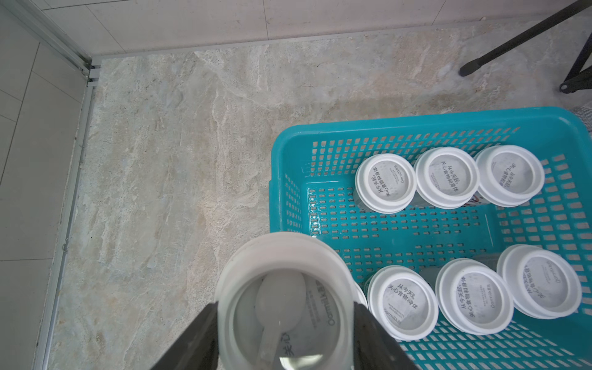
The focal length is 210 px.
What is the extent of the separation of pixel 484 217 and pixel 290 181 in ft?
0.963

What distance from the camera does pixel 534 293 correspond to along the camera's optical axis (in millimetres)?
219

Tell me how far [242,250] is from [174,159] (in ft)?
1.094

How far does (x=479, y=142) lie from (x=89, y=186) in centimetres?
59.0

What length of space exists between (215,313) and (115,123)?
0.439m

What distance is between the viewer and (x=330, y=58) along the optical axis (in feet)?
1.255

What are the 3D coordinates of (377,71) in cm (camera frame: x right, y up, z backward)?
(16.0, 20.4, -37.1)

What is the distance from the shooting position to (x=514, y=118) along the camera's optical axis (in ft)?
0.751

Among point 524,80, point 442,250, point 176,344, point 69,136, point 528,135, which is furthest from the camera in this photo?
point 69,136

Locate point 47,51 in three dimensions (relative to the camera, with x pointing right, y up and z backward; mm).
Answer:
(-427, 237, -368)

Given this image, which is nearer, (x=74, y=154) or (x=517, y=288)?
(x=517, y=288)

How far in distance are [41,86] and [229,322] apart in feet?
1.759

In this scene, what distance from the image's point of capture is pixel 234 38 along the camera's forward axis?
413 millimetres

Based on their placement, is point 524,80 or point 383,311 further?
point 524,80

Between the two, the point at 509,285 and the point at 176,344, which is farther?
the point at 509,285

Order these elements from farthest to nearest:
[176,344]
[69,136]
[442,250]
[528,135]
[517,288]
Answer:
[69,136] → [442,250] → [528,135] → [517,288] → [176,344]

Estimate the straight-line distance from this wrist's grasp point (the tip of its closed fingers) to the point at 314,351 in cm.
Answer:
1.9

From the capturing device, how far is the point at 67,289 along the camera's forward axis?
1.045 feet

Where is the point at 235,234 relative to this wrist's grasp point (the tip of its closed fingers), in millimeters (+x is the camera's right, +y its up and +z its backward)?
(-82, -10, -227)

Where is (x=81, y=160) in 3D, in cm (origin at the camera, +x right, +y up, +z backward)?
(-36.6, 5.4, -36.7)

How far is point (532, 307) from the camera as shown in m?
0.209

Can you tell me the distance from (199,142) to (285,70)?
0.655 feet

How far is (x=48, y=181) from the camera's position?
0.351m

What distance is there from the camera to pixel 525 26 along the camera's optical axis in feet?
1.213

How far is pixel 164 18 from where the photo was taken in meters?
0.382

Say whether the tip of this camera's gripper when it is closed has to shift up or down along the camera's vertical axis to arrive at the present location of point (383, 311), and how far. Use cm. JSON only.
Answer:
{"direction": "down", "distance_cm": 6.5}

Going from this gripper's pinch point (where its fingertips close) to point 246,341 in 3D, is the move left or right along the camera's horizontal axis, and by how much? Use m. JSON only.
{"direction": "left", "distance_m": 0.017}
